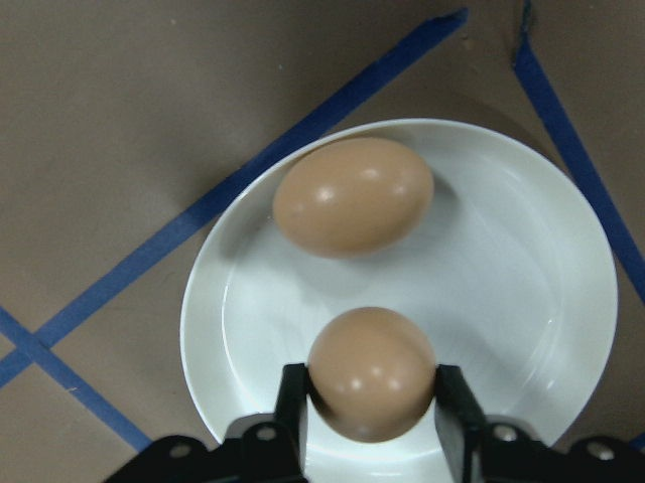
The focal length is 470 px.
Give me the depth of the surface at (90, 126).

Roughly 0.179 metres.

How far does the camera sit from the surface at (485, 270)?

Roughly 0.204 metres.

Depth estimate for the surface at (376, 304), please.

Roughly 0.205 metres.

I want to know how far the surface at (442, 397) is from the surface at (376, 304).

Roughly 0.071 metres.

